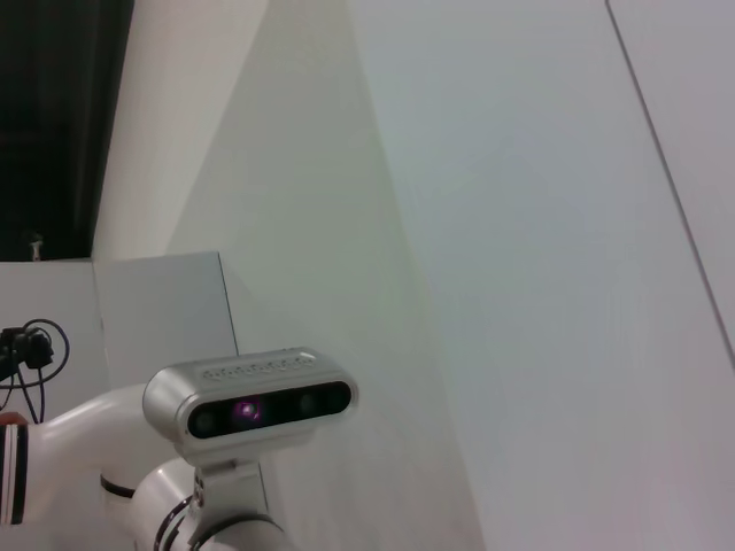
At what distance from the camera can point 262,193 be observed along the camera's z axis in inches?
56.51

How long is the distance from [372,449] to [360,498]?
0.106 metres

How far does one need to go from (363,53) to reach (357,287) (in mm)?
336

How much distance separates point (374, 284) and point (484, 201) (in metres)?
0.314

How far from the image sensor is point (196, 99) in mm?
1889

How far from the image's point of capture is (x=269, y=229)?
1.409 metres

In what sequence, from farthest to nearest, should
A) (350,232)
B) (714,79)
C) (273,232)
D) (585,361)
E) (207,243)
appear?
1. (207,243)
2. (273,232)
3. (350,232)
4. (585,361)
5. (714,79)

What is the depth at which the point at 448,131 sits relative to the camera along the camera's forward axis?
76.3 centimetres

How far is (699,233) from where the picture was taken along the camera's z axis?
49.3 centimetres

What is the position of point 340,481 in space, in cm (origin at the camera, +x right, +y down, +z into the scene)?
(-5.9, 34.6, 118.1)

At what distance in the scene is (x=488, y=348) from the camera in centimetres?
74.7

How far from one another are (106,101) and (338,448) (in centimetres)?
299.6

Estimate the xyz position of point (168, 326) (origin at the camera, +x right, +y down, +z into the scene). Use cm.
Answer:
(-49.3, 11.8, 166.3)

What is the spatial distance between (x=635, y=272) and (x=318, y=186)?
695 mm

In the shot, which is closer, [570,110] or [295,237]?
[570,110]

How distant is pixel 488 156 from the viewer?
70.3 centimetres

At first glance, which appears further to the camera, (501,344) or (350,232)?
(350,232)

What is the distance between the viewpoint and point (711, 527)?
52.0cm

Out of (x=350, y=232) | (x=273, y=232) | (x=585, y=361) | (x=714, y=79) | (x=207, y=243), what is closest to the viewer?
(x=714, y=79)

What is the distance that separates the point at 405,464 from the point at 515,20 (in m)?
0.604

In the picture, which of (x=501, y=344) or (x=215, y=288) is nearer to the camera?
(x=501, y=344)

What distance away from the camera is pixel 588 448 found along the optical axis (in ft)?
2.073

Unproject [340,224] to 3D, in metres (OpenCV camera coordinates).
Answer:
(-0.055, -0.083, 1.089)
